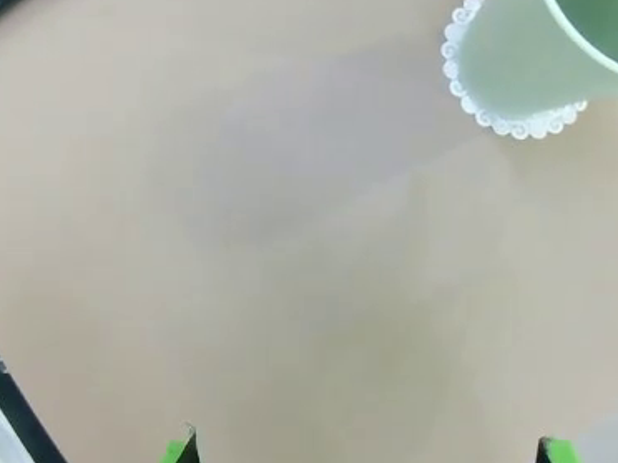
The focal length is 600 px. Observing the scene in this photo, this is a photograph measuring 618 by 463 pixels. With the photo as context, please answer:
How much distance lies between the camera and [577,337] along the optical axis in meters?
0.348

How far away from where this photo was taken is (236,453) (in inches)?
13.81

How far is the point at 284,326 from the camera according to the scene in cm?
34.9

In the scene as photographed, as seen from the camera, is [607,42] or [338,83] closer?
[607,42]

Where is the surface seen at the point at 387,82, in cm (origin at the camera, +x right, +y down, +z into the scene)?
(4.5, -8.8, 34.5)

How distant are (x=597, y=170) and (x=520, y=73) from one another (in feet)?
0.416

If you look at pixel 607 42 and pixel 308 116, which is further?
pixel 308 116

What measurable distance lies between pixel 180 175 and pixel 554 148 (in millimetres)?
224

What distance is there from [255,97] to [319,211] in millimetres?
77

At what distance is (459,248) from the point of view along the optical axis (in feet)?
1.138

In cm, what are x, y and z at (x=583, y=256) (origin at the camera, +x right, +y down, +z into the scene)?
(16.9, 1.3, 34.7)

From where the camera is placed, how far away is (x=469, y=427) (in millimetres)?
350

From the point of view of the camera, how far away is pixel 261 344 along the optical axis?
34.9 centimetres

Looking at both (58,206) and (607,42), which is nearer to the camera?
(607,42)

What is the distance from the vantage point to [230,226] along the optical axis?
34.8 centimetres

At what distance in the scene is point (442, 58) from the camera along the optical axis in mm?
344

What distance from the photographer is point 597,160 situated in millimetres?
345

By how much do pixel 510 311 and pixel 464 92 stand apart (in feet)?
0.441

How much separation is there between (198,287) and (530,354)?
8.09 inches

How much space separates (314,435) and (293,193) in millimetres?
146

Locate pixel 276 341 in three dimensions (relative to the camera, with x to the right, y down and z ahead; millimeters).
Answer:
(-19, 64, 349)
